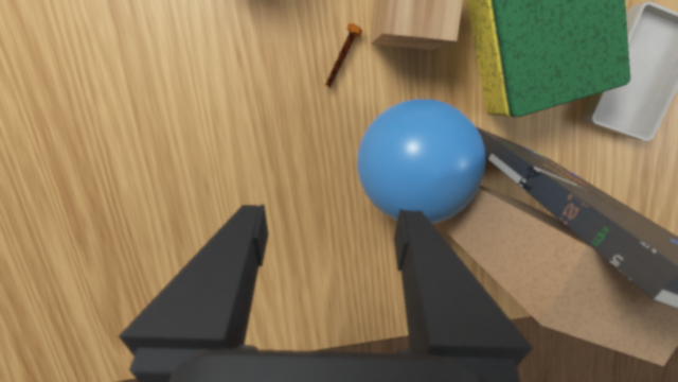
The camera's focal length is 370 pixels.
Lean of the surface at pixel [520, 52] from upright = 90°
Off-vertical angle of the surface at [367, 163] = 22°
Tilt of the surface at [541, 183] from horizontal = 90°
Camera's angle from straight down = 15°
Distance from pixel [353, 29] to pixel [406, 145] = 0.080 m
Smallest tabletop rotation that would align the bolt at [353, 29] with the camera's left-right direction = 63°
